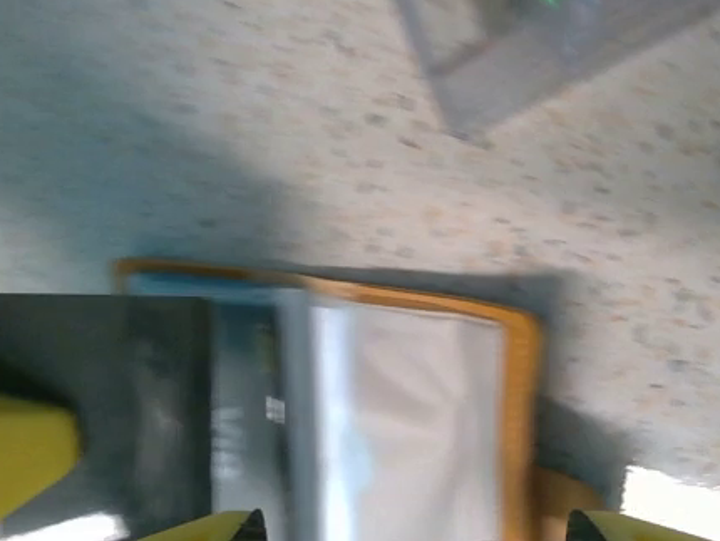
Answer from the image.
pixel (231, 414) z-depth (cm): 20.5
pixel (620, 233) depth from viewpoint (cm): 14.8
larger camera distance pixel (327, 243) or pixel (47, 397): pixel (327, 243)
estimated depth of pixel (571, 118) (cm): 15.1
pixel (322, 499) distance from viewpoint (cm): 19.7
range pixel (620, 233) to pixel (322, 499) (cm): 11.7
